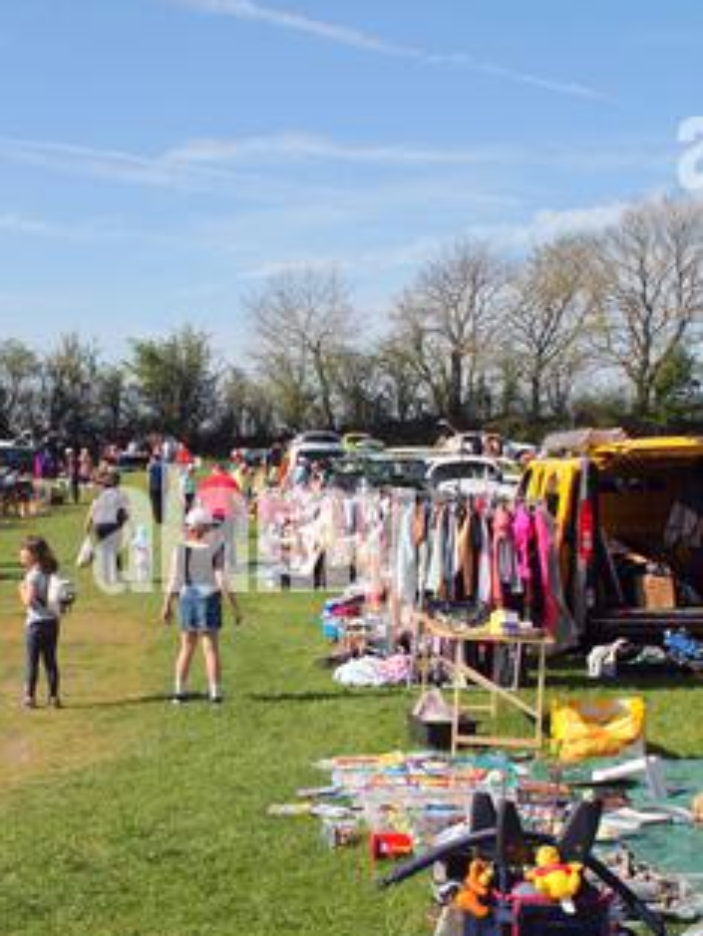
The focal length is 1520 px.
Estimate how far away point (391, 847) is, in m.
8.008
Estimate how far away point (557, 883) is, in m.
4.801
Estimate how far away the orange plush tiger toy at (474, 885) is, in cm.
488.1
